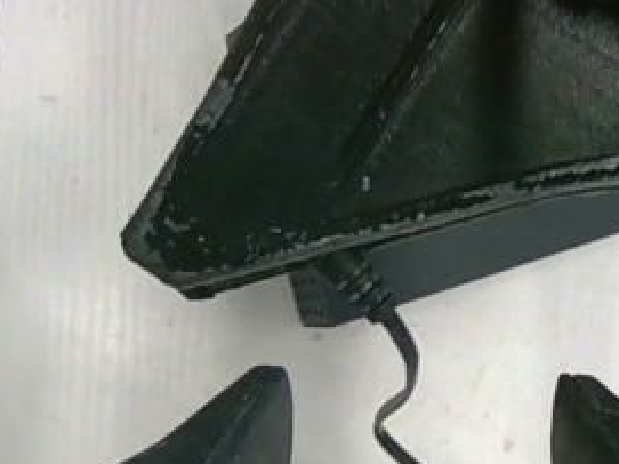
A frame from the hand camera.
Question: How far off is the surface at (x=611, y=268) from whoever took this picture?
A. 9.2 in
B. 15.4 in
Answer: B.

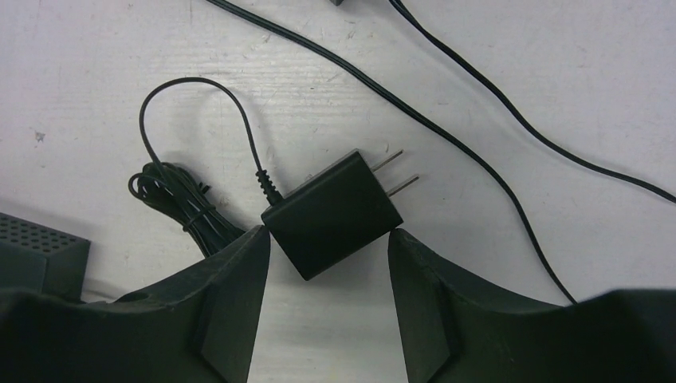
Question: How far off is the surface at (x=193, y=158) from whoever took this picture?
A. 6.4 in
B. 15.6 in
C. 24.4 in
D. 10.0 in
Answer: A.

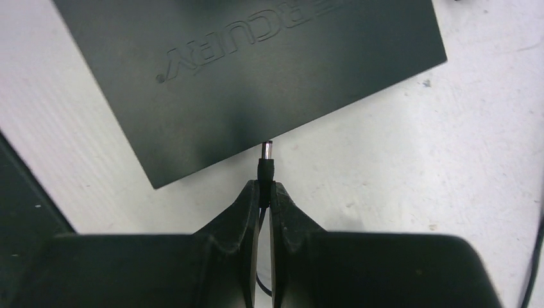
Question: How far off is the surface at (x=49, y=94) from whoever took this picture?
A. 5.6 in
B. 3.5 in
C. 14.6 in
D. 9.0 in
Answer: A.

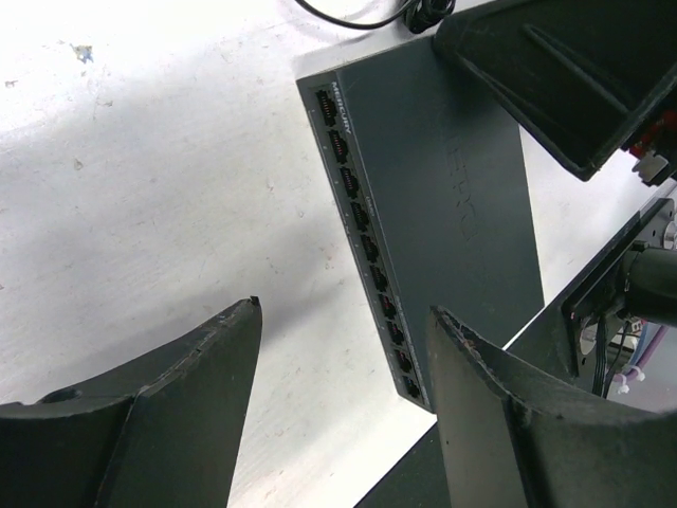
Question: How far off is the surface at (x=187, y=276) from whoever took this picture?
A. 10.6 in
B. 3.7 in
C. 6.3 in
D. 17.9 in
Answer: C.

